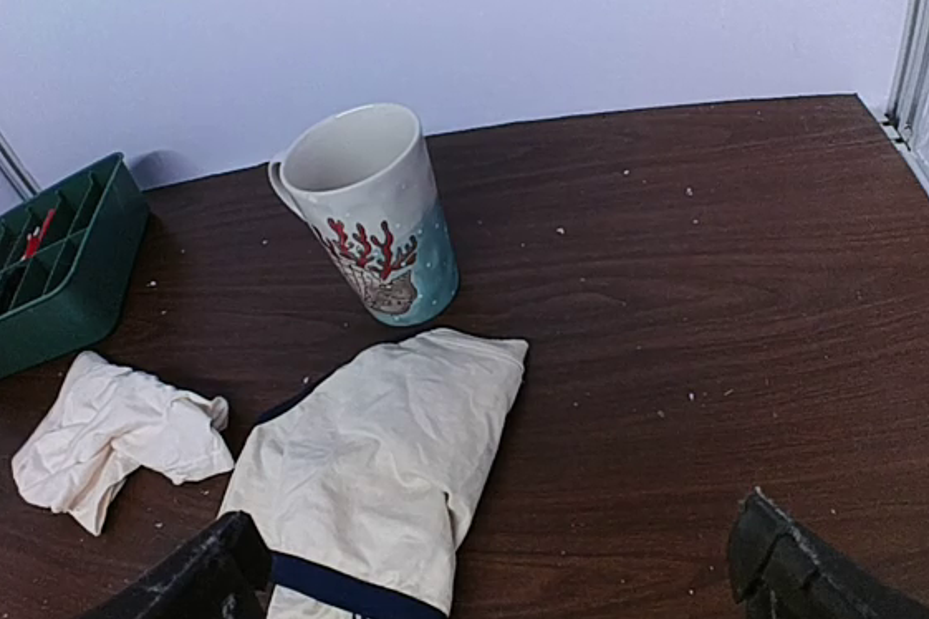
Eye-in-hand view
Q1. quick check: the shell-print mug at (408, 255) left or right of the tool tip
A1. left

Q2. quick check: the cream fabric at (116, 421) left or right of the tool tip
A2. left

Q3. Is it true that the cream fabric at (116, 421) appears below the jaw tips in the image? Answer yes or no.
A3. no

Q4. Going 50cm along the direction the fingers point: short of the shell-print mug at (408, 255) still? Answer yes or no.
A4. no

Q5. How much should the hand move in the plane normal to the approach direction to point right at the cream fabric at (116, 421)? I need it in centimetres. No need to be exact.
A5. left by 28cm; down by 16cm

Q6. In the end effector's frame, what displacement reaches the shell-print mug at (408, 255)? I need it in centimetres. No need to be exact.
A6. left by 6cm; down by 6cm; forward by 26cm

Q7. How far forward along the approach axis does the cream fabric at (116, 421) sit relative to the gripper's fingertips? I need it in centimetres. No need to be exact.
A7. 20cm

